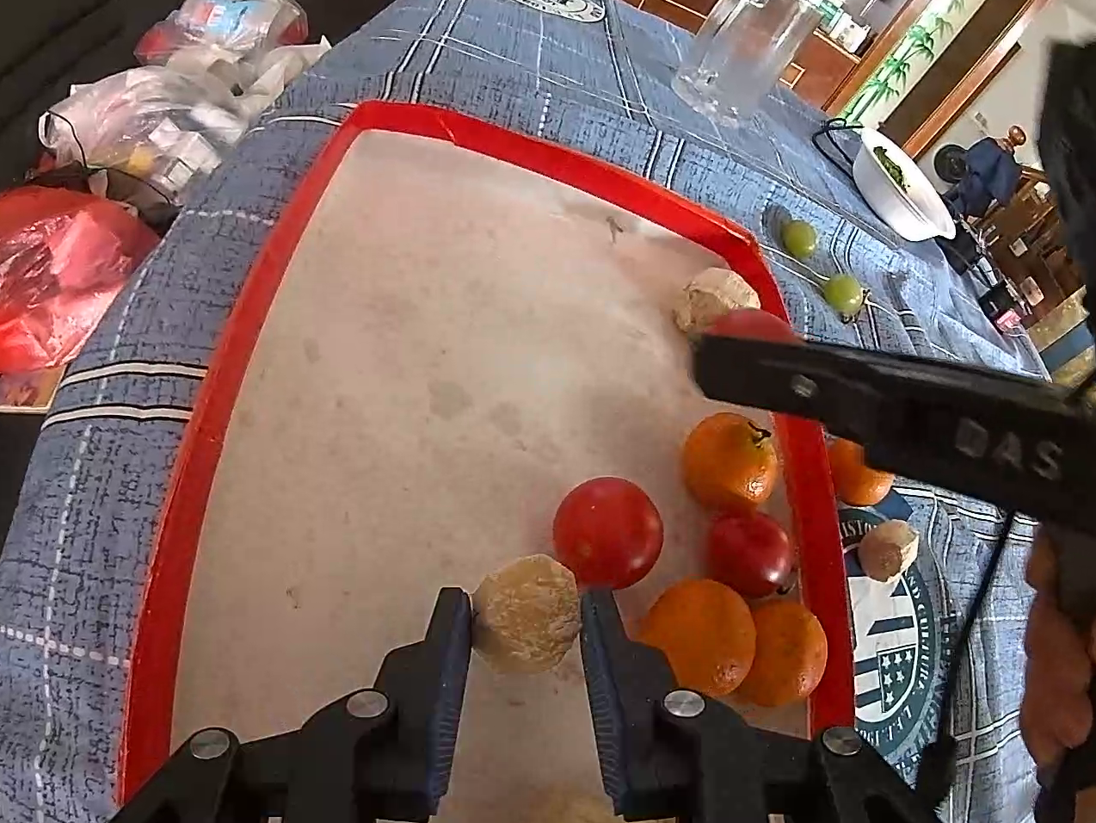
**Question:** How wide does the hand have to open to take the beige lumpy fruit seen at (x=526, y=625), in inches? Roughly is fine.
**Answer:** Close to 1 inch.

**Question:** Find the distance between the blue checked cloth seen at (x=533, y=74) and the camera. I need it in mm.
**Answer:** I'd estimate 297 millimeters.

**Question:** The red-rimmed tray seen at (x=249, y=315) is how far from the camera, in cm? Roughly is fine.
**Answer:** I'd say 13 centimeters.

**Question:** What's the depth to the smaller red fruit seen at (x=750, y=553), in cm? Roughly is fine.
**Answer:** The camera is 16 centimeters from the smaller red fruit seen at (x=750, y=553).

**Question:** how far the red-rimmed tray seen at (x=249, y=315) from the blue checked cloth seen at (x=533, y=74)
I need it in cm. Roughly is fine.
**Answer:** They're about 30 centimeters apart.

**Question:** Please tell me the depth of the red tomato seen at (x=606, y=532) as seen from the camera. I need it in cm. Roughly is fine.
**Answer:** Maybe 14 centimeters.

